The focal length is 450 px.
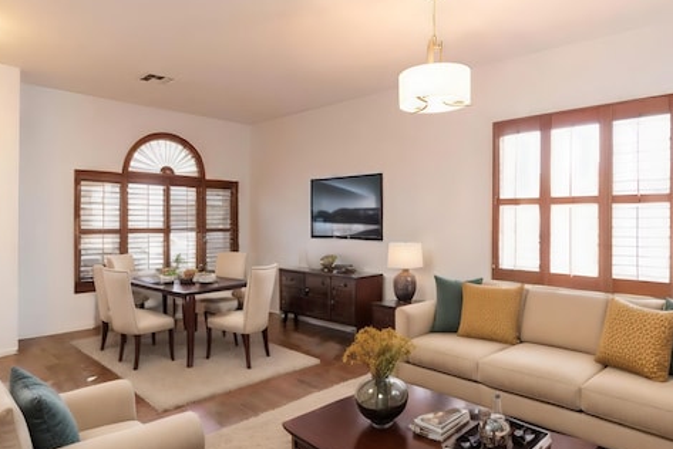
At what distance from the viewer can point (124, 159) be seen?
573 centimetres

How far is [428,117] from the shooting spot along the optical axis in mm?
4949

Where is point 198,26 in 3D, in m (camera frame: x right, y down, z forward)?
(-1.11, -1.59, 3.45)

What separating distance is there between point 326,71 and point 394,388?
3380 mm

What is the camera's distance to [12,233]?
434cm

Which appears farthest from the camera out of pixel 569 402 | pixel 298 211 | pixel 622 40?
pixel 298 211

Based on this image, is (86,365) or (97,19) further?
(86,365)

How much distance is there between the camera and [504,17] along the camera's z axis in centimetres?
346

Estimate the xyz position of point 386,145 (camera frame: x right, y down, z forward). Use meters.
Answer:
(0.57, -0.94, 5.37)

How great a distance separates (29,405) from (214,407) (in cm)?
188

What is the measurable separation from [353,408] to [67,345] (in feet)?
12.2

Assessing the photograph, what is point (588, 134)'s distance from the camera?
3981 millimetres

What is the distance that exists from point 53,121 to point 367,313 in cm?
439

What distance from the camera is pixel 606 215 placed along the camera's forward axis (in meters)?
3.90

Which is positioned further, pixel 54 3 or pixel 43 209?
pixel 43 209

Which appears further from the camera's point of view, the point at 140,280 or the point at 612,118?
the point at 140,280

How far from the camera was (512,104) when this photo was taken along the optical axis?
4.40 m

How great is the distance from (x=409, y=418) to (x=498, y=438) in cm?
50

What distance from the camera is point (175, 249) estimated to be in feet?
20.7

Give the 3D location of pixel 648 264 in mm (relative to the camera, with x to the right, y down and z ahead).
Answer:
(2407, 310, 3725)

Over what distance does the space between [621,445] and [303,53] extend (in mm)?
3666

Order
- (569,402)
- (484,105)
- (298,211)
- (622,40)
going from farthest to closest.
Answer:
(298,211) > (484,105) > (622,40) > (569,402)

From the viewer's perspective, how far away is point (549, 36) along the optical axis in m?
3.84
